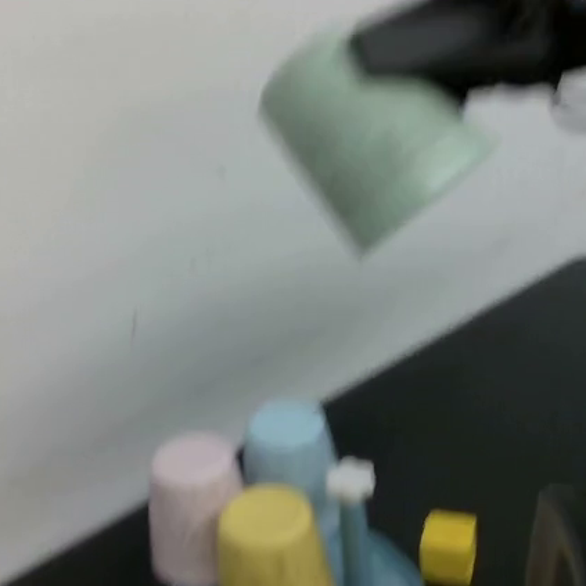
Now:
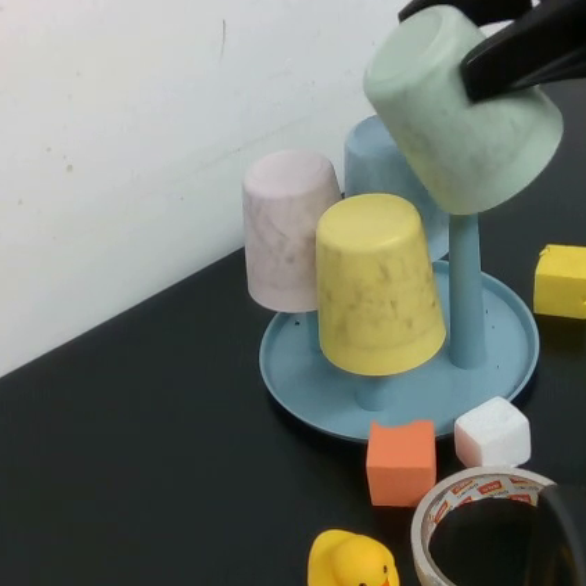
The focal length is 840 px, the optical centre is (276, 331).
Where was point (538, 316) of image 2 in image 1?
[426, 582]
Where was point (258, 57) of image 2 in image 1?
[167, 333]
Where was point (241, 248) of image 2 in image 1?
[147, 503]
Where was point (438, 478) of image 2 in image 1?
out of view
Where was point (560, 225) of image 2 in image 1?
[443, 484]
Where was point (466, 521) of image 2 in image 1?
out of view
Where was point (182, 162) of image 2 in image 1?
[92, 428]
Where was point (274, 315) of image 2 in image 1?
[177, 578]
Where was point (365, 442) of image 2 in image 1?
out of view
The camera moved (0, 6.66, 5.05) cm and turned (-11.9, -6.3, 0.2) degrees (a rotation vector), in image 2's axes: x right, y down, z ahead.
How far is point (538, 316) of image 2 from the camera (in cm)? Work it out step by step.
In image 1: (426, 582)
Lens distortion: small
Without the rotation = (426, 582) rotated by (11.9, 6.3, -0.2) degrees = (517, 404)
Shift in y = 404 - 316 = 88 px
Pixels from centre = 404 - 331 = 73 px
Depth = (focal length * move down - pixels from centre * move ahead) / shift = (840 * 6.66 - 73 * 5.05) / 88 = (5594.4 - 368.65) / 88 = 5225.75 / 88 = 59.4 cm
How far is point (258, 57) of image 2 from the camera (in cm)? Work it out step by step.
In image 1: (167, 333)
Lens distortion: small
Without the rotation = (167, 333) rotated by (11.9, 6.3, -0.2) degrees = (259, 157)
Shift in y = 157 - 57 = 100 px
Pixels from centre = 157 - 331 = -174 px
Depth = (focal length * move down - pixels from centre * move ahead) / shift = (840 * 6.66 - (-174) * 5.05) / 100 = (5594.4 - (-878.7)) / 100 = 6473.1 / 100 = 64.7 cm
